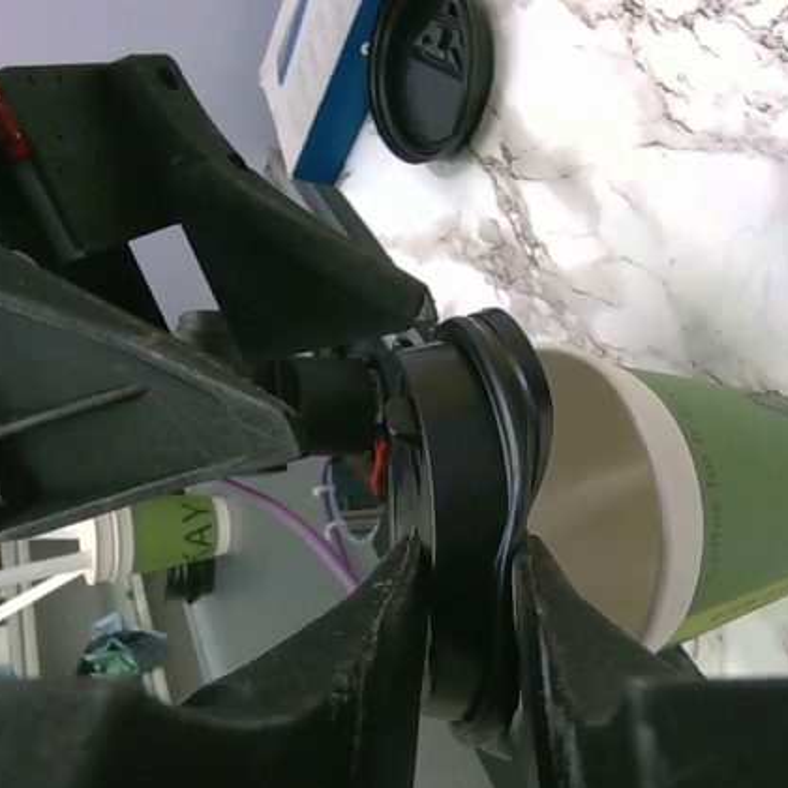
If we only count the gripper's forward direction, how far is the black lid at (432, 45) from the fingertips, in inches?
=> 13.3 inches.
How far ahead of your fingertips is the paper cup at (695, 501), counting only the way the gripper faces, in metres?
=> 0.014 metres.
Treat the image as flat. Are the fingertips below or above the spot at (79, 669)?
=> Above.
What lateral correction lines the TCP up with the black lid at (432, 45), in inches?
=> Left by 1.1 inches.
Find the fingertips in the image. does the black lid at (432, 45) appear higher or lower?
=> Higher.
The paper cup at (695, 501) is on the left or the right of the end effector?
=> Right.
